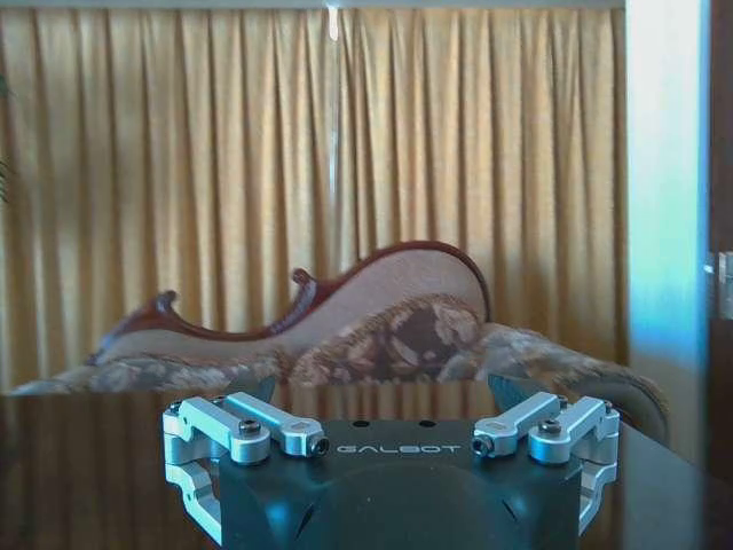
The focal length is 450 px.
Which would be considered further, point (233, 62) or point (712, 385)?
point (233, 62)

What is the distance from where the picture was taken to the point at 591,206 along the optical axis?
8.167 feet

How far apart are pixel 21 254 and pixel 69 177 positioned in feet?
1.589

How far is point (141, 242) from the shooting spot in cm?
237.5

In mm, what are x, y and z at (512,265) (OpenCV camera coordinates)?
(833, -69, 2476)

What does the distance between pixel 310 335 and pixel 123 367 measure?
696mm

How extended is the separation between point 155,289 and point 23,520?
2191 millimetres

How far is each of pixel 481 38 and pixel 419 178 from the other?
0.834 m

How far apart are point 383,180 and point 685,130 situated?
1342 mm

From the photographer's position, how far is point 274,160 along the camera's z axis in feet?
7.786

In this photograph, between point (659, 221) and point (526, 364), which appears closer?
point (526, 364)

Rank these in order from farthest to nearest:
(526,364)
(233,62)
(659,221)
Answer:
(233,62) > (659,221) > (526,364)

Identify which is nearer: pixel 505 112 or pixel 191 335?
pixel 191 335

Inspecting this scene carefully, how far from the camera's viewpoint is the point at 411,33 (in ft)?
7.938

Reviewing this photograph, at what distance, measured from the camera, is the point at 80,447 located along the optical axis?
48.7 cm

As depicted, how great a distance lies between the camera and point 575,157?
8.158ft

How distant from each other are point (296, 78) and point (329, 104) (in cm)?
22.2

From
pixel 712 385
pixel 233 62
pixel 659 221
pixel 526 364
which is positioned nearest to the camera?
pixel 526 364

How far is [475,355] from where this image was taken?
4.763 ft

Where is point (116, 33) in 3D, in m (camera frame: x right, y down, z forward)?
(-1.277, -1.269, 2.311)

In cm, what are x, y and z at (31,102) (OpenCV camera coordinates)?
(-170.8, -90.6, 229.7)

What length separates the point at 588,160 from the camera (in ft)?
8.155

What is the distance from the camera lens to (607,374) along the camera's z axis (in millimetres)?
1057
